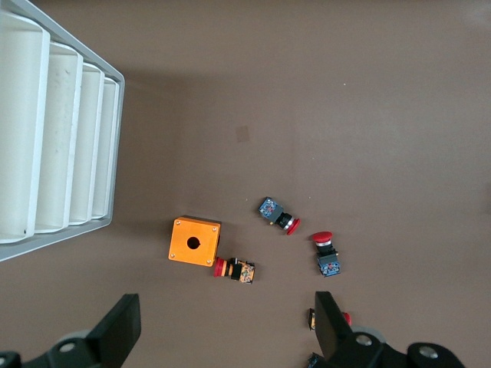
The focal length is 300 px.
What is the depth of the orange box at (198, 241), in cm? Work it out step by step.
True span ≈ 8.1 cm
Edge pixels: (171, 237), (217, 245)
Span in the image = √((217 - 171)² + (245 - 237)²) = 47 px
Depth = focal length × true span / span in the image = 300 × 8.1 / 47 = 51.7 cm
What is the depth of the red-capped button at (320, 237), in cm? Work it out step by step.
True span ≈ 3.6 cm
Edge pixels: (311, 237), (331, 237)
Span in the image = 331 - 311 = 20 px
Depth = focal length × true span / span in the image = 300 × 3.6 / 20 = 54.0 cm
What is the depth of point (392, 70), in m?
0.557
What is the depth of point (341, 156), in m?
0.565
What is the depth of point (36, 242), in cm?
36.7
